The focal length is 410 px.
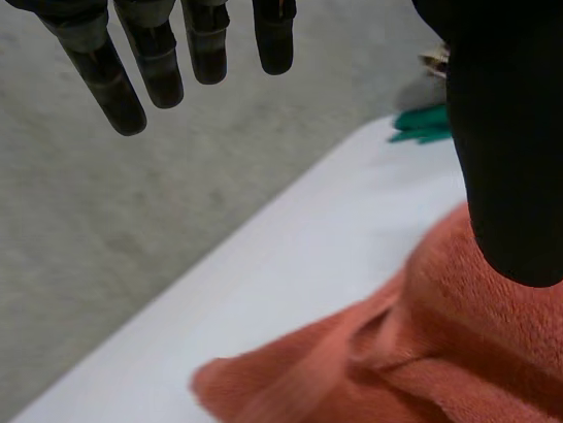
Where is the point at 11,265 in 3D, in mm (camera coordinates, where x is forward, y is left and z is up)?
(552, 369, -74)

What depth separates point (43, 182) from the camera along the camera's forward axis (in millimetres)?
577

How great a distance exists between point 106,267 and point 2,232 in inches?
5.69

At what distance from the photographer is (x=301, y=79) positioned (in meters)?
0.864

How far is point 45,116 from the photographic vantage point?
580 mm

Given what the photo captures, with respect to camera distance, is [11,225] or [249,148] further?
[249,148]

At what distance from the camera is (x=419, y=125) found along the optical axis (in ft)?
2.197

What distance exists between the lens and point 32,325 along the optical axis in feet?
1.847

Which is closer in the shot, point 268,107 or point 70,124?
point 70,124

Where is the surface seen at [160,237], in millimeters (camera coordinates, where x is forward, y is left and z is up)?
(674, 201, -44)

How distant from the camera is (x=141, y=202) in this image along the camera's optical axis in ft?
2.161

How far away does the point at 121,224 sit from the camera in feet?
2.095

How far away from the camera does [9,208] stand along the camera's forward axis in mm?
552

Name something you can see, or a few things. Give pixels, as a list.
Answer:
- towel [492, 365]
- table [297, 272]

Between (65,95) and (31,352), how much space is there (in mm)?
370

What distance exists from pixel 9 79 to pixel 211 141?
0.308 m

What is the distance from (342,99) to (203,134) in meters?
0.371

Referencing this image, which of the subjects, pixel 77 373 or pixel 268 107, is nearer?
pixel 77 373
